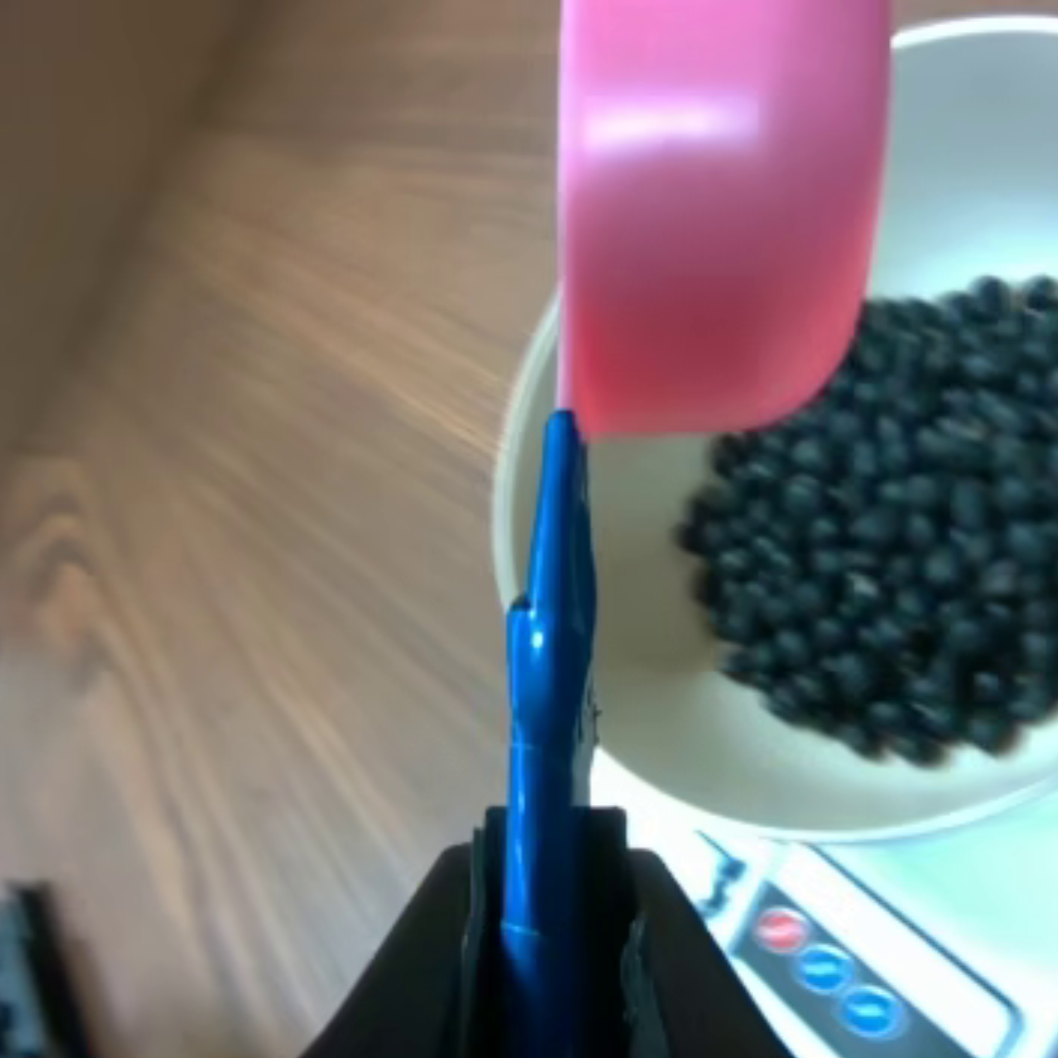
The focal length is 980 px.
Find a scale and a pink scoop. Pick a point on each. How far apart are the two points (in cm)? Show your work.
Scale: at (930, 948), depth ≈ 22.2 cm
Pink scoop: at (723, 91), depth ≈ 10.2 cm
Gap across the image ≈ 15.7 cm
Depth gap = 22.2 - 10.2 = 12.0 cm
Straight-line distance = √(gap across the image² + depth gap²) = √(15.7² + 12.0²) = 19.8 cm
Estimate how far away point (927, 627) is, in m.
0.218
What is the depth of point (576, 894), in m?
0.077
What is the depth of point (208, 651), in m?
0.525
